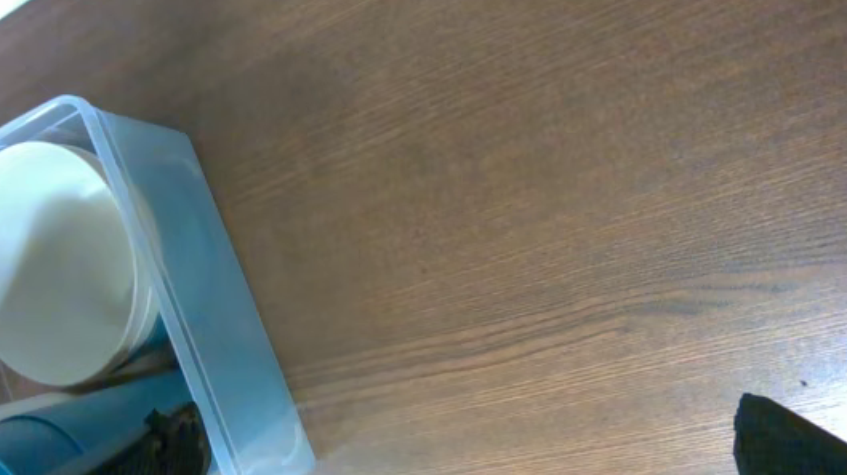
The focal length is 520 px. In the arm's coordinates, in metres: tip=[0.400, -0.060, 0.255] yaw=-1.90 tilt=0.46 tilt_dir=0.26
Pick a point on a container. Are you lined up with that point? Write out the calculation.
Container: at (263, 458)
Where the gripper would land: (563, 274)
Error right in the picture ≈ -0.196 m
Error up in the picture ≈ -0.128 m
Picture right, in the arm's axes = (cos(yaw), sin(yaw)) = (cos(-1.90), sin(-1.90)) = (-0.323, -0.946)
Picture up, in the arm's axes = (-sin(yaw), cos(yaw)) = (0.946, -0.323)
Move = error right * picture right + error up * picture up = -0.196 * (-0.323, -0.946) + (-0.128) * (0.946, -0.323) = (-0.058, 0.227) m
New position = tip + move = (0.400, -0.060) + (-0.058, 0.227) = (0.342, 0.167) m
Distance to move = sqrt((-0.058)^2 + 0.227^2) = 0.234 m
Lined up (within 0.02 m)? 0.234 >= 0.02, so no
